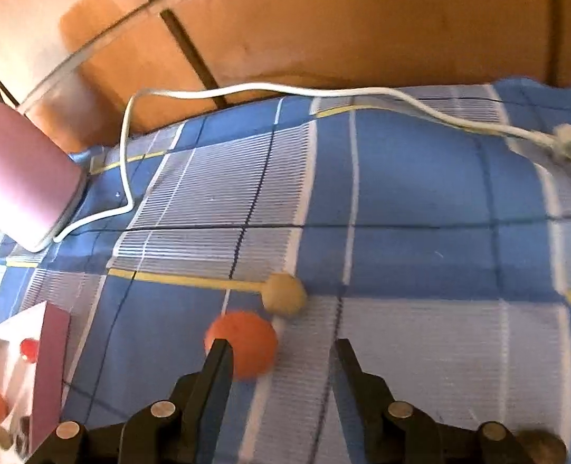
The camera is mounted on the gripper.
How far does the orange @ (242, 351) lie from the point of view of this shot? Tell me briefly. Roughly 6.1 inches from the viewpoint.
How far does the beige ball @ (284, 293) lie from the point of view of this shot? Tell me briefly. Roughly 7.1 inches from the viewpoint.
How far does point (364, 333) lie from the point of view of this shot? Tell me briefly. Roughly 6.6 inches from the viewpoint.
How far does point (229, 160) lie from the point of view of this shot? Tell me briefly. Roughly 11.7 inches from the viewpoint.
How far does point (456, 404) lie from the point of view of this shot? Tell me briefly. Roughly 5.0 inches from the viewpoint.
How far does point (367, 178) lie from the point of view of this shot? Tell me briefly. Roughly 8.9 inches from the viewpoint.
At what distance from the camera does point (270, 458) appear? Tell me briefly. I'd estimate 5.5 inches.
